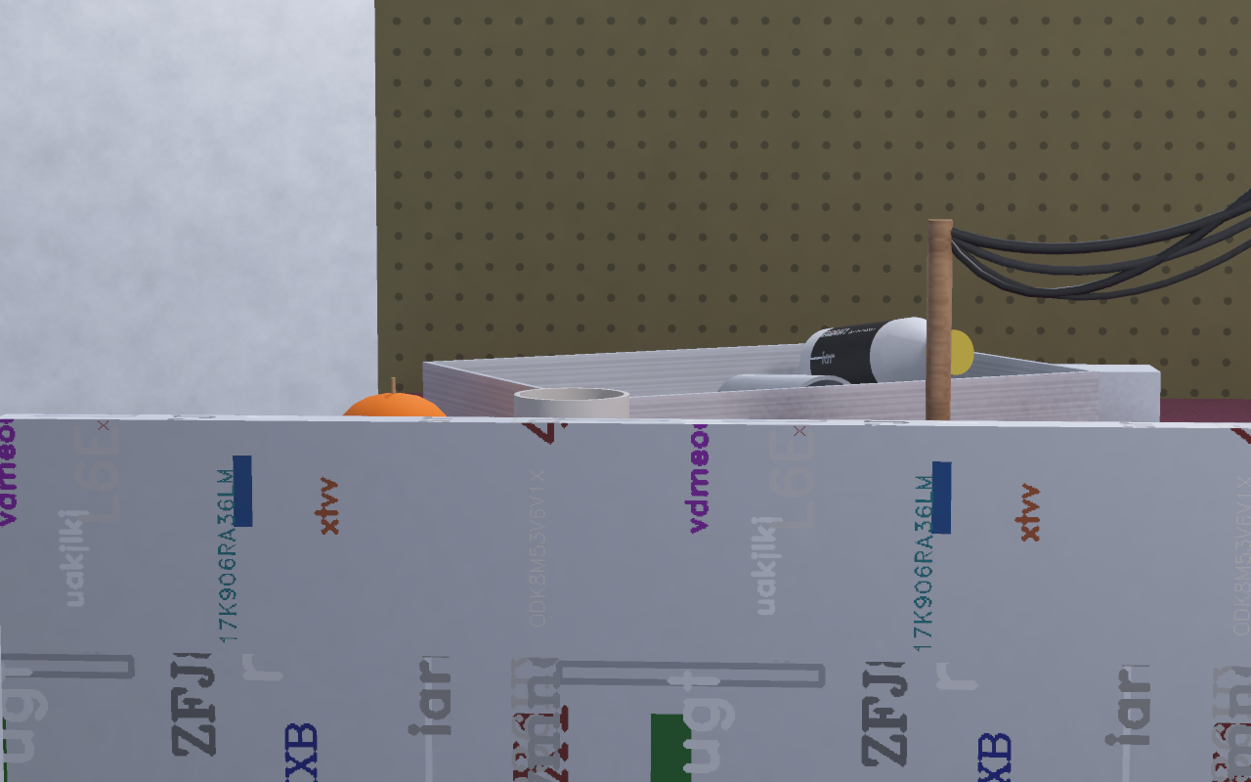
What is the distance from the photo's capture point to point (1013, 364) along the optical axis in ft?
6.577

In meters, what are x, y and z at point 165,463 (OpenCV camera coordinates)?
(-0.206, 0.033, 1.290)

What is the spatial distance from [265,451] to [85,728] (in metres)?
0.153

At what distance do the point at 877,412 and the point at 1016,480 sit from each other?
58.0 cm

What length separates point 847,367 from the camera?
198.3 centimetres

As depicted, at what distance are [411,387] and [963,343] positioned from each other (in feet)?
2.256

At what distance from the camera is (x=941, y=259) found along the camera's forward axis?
65.90 inches

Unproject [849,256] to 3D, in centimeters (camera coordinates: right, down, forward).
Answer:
(19.0, -11.4, 243.4)

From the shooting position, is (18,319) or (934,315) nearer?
(934,315)

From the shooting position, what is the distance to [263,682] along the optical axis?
129.9 cm

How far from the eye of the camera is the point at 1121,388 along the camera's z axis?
2059 mm

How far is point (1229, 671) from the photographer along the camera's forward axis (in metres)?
1.272

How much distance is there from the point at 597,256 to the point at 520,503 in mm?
1176

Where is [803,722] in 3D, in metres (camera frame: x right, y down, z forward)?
(0.080, 0.148, 1.286)

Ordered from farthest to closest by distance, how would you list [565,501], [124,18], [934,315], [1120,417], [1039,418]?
[124,18]
[1120,417]
[1039,418]
[934,315]
[565,501]

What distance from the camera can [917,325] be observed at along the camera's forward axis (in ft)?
6.375

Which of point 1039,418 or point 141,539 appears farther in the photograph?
point 1039,418

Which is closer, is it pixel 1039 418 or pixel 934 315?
pixel 934 315

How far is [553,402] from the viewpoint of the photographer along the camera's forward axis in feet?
5.225

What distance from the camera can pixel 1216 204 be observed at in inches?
94.91

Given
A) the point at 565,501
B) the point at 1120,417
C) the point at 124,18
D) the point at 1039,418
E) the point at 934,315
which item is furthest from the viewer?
the point at 124,18

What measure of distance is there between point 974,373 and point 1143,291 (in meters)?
0.397

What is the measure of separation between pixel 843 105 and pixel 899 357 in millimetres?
532
